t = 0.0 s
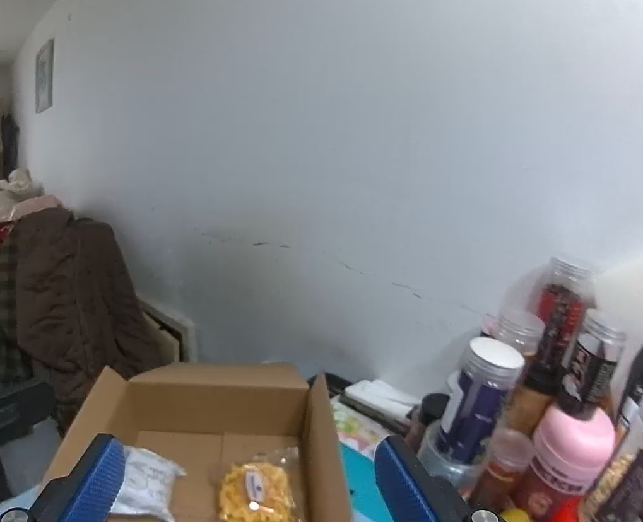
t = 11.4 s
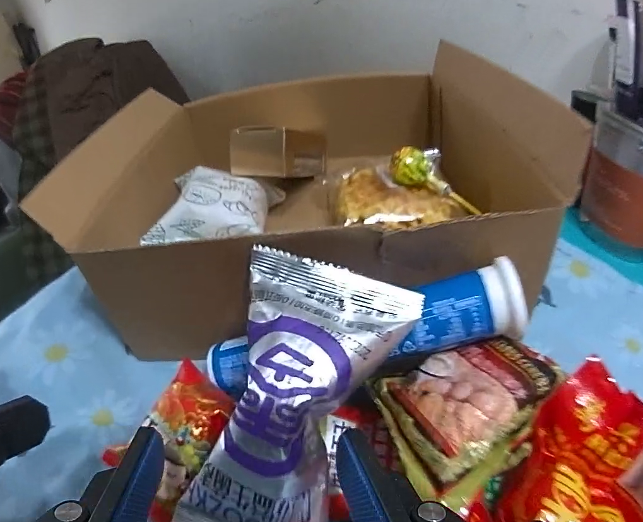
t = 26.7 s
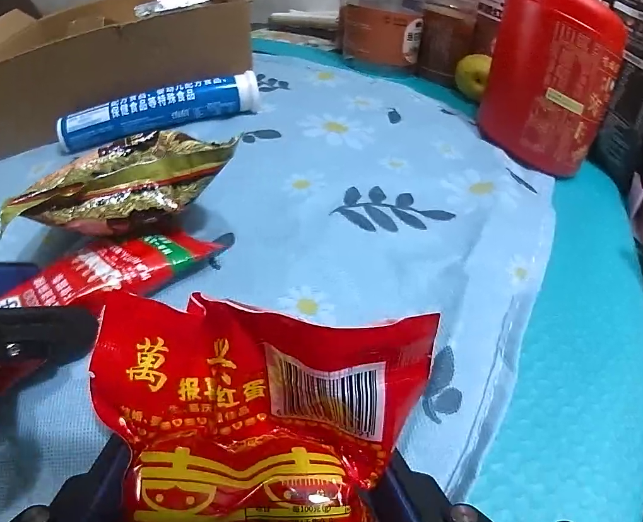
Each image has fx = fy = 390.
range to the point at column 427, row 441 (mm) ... 112
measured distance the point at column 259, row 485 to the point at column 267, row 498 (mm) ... 4
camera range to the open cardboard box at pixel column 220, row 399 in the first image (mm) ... 448
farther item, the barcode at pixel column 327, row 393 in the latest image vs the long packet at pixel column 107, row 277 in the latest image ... long packet
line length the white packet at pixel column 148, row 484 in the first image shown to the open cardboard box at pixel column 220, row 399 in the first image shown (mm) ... 148
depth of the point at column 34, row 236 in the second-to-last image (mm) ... 567
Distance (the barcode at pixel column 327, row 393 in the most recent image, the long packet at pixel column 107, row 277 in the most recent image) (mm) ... 98
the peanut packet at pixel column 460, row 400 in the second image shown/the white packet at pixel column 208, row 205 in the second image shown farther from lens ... white packet
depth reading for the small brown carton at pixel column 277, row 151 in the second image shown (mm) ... 267
